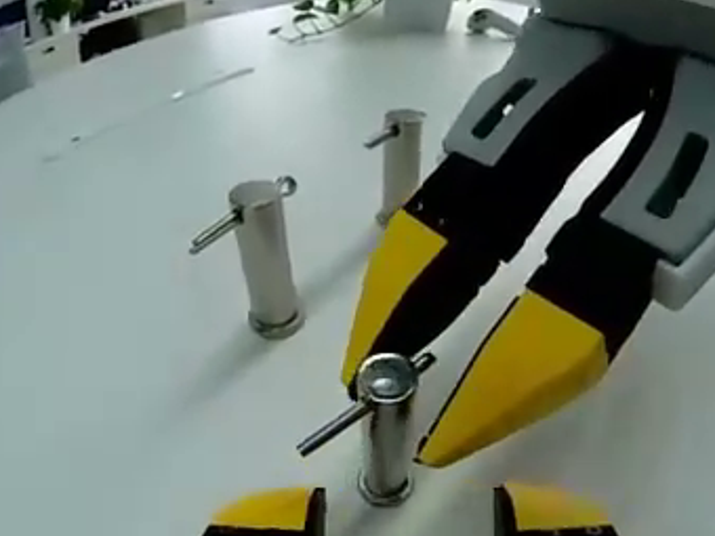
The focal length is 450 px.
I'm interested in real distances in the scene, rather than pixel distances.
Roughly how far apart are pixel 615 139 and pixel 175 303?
41.3 centimetres

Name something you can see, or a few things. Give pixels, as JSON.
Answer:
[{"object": "cotter pin", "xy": [333, 429]}]

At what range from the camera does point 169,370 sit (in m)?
0.174

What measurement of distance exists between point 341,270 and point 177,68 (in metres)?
0.560

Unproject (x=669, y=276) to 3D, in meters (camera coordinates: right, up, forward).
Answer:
(0.065, -0.001, 0.076)

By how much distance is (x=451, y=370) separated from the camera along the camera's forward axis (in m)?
0.173

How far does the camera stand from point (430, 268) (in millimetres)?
107

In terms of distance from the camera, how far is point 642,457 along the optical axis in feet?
0.439

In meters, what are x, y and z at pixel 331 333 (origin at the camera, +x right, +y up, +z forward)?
(-0.011, -0.028, 0.190)

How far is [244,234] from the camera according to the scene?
157 mm

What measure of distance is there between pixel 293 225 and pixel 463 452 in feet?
0.610

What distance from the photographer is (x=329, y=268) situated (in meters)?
0.224

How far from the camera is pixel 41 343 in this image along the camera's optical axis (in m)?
0.185

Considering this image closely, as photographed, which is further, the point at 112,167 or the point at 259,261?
the point at 112,167

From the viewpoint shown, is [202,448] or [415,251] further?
[202,448]

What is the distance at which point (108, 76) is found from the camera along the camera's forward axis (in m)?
0.637

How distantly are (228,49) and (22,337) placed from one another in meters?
0.637

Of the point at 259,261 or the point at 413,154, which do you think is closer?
the point at 259,261
